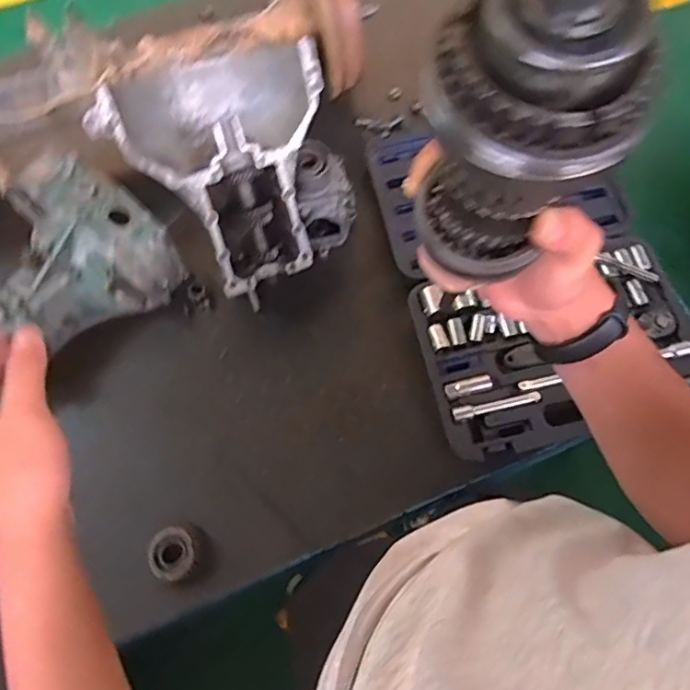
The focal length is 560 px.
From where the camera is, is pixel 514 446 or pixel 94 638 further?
pixel 514 446

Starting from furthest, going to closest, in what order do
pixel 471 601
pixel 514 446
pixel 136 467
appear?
1. pixel 136 467
2. pixel 514 446
3. pixel 471 601

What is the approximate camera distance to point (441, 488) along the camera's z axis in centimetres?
76.3

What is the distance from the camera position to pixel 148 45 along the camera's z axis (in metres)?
0.822

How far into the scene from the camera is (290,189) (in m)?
0.780

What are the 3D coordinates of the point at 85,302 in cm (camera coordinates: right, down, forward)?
(-38.1, -6.3, 82.3)

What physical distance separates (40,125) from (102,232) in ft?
0.745

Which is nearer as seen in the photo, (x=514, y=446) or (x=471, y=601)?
(x=471, y=601)

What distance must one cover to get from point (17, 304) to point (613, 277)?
0.849 meters

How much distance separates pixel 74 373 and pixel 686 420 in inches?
30.60

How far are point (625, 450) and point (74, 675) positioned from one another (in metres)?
0.361

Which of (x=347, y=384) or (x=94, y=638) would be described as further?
(x=347, y=384)

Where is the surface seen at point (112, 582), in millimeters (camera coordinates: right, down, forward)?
(-308, 315, 743)

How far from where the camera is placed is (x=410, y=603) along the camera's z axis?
0.336 metres

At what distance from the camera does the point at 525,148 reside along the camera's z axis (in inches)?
7.43

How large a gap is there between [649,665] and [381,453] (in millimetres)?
583

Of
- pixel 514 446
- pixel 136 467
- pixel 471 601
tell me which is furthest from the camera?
pixel 136 467

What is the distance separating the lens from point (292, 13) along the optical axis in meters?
0.852

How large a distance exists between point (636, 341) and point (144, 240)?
0.683m

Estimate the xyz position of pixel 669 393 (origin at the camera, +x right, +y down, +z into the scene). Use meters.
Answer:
(0.213, 0.032, 0.369)

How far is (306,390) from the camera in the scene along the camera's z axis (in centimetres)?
81.0

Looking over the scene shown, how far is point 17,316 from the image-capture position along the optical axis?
78.0 centimetres

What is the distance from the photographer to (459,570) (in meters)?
0.335
